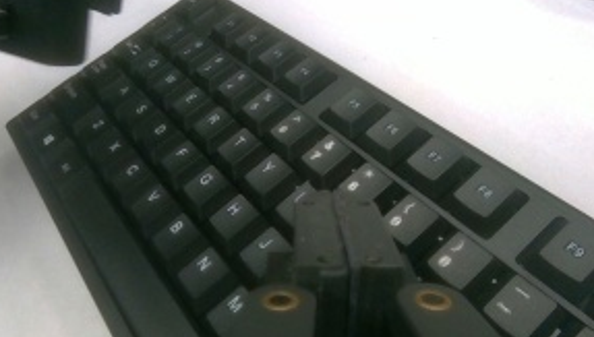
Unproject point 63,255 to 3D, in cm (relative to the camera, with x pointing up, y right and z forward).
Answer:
(-3.6, -9.8, 18.4)

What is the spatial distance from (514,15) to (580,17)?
2.7cm

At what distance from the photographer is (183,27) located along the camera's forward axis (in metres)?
0.227

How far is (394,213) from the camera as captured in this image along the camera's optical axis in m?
0.137

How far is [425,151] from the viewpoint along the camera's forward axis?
0.147m

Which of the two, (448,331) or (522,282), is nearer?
(448,331)

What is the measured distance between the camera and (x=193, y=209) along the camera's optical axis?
0.161 m

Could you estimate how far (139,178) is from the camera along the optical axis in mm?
173

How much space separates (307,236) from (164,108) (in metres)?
0.136

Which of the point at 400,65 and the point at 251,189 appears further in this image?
the point at 400,65

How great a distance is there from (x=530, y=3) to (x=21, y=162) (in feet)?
0.849

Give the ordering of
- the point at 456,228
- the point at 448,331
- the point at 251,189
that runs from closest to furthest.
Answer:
the point at 448,331
the point at 456,228
the point at 251,189

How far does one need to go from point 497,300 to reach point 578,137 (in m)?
0.085

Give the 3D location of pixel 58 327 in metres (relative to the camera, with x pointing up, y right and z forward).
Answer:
(-0.060, -0.089, 0.163)

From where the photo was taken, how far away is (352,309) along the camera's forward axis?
74mm

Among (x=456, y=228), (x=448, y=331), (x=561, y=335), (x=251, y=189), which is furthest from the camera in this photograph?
(x=251, y=189)

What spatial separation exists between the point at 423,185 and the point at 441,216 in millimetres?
13

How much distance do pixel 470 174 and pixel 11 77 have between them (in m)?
0.273

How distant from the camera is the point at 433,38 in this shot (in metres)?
0.214

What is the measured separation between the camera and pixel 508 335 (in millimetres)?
109

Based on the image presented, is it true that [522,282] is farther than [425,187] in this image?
No

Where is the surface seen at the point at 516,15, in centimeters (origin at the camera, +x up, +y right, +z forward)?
(7.0, 10.0, 21.1)

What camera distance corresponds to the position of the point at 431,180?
0.458 ft
